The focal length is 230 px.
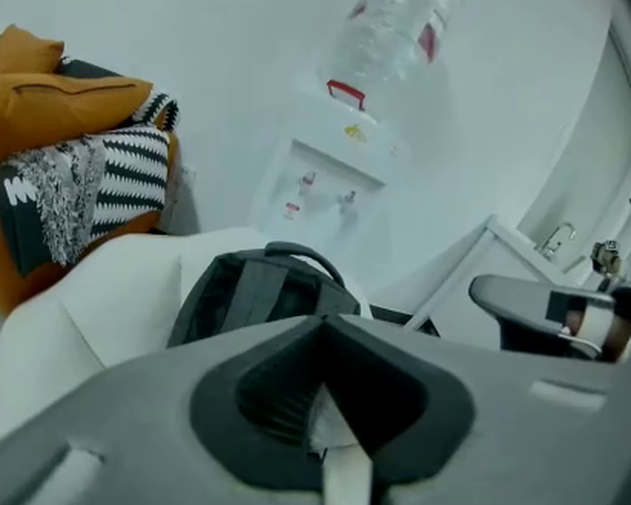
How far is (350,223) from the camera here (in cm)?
60.6

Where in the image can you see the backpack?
(254, 289)

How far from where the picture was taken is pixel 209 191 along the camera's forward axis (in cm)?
83.7

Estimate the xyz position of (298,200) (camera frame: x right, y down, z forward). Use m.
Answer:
(-0.043, -0.129, 0.563)

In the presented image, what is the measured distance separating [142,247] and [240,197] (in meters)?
0.504

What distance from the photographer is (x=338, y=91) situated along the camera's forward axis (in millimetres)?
460

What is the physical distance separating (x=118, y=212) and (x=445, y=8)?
3.087 feet

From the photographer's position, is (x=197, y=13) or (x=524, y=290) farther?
(x=197, y=13)

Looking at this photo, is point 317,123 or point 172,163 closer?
point 317,123

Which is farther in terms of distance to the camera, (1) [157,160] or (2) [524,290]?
(1) [157,160]

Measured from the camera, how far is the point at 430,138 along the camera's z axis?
0.750 m

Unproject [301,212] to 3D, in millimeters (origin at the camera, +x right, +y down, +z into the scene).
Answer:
(-36, -101, 585)

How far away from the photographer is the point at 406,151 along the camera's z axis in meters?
0.475

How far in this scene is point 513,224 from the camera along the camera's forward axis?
102.6 centimetres

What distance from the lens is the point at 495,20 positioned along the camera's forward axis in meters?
0.459

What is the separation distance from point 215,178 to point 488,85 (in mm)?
1148

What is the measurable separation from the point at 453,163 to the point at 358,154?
23.63 inches

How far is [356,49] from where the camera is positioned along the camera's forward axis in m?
0.389
